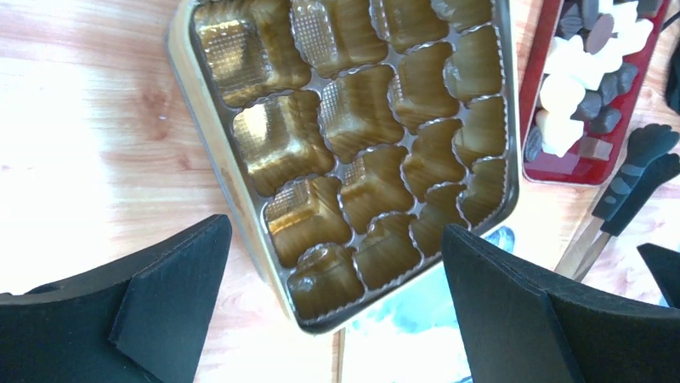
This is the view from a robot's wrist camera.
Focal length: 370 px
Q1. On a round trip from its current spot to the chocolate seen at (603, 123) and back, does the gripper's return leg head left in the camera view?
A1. yes

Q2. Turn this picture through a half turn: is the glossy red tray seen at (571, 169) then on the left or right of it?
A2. left

